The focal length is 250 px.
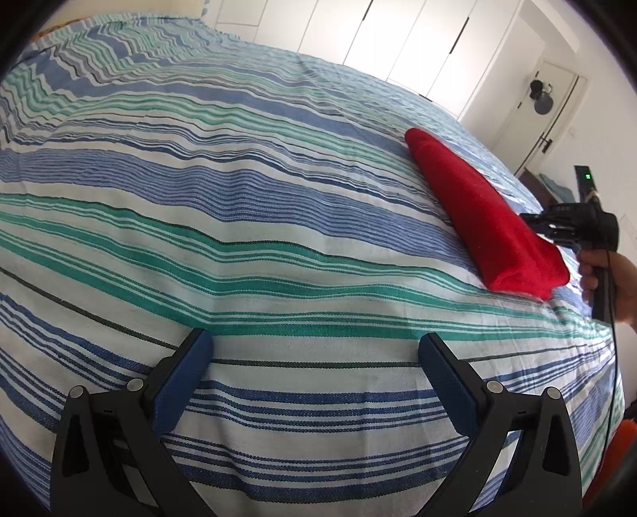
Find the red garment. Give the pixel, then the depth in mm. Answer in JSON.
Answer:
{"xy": [484, 215], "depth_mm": 184}

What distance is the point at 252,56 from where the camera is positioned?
1.891 ft

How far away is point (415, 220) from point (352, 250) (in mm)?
80

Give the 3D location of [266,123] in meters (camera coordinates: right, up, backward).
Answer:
(-0.054, 0.148, -0.229)

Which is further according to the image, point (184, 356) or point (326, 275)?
point (326, 275)

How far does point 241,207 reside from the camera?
134 mm

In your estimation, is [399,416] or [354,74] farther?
[354,74]

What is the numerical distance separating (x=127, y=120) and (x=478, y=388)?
1.065ft

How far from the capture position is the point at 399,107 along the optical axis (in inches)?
23.18

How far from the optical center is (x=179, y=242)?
0.352 feet

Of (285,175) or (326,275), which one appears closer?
(326,275)

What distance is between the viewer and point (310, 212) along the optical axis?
0.488 feet

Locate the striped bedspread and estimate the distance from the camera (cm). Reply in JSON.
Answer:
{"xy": [239, 223], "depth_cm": 12.6}

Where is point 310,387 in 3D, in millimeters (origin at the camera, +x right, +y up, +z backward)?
(-3, -46, -83)

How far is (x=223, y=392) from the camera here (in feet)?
0.241

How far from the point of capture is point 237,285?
10.2 cm

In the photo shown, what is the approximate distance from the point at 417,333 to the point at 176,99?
33.7 centimetres

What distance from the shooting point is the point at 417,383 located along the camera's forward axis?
0.311ft

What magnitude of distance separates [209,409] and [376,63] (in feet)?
7.538
